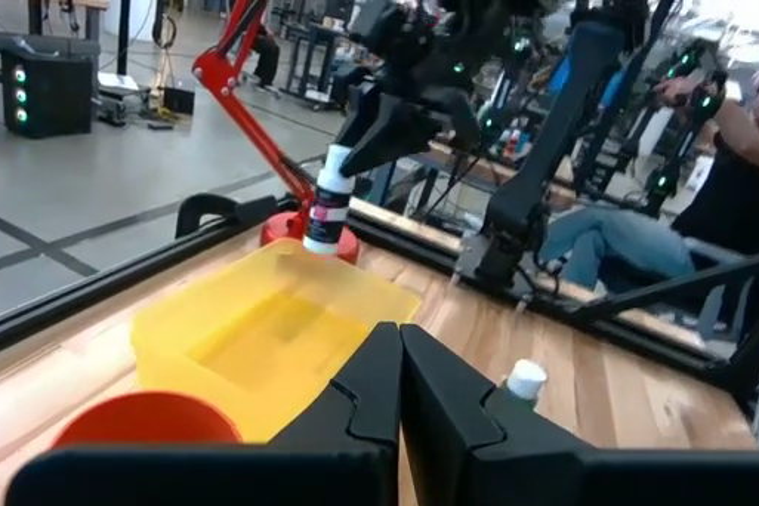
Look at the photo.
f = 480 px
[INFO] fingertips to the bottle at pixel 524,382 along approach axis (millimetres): 266
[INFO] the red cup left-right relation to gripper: left
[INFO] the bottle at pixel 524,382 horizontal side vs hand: right
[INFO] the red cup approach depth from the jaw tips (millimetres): 116
